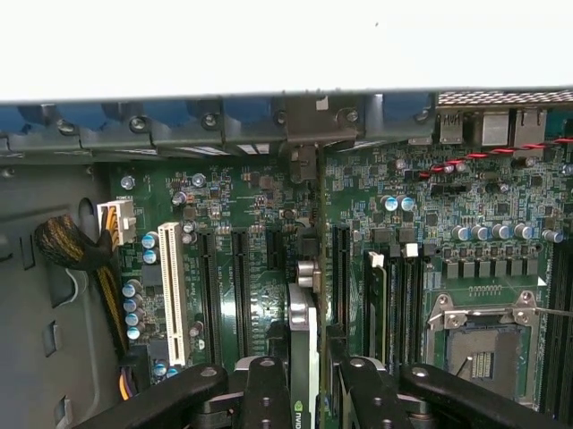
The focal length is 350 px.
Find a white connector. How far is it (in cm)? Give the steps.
Pixel: (172, 296)
Edge pixels: (168, 222), (180, 364)
Span in the image = √((180 − 168)² + (364 − 222)²) = 143 px
Actual span ≈ 8.7 cm
Distance from the camera = focal length × actual span ÷ span in the image = 350 × 8.7 ÷ 143 = 21.3 cm
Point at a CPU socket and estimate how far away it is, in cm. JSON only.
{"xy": [483, 343], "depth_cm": 23.1}
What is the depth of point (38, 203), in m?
0.153
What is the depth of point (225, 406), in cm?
9.3
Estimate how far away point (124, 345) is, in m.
0.216
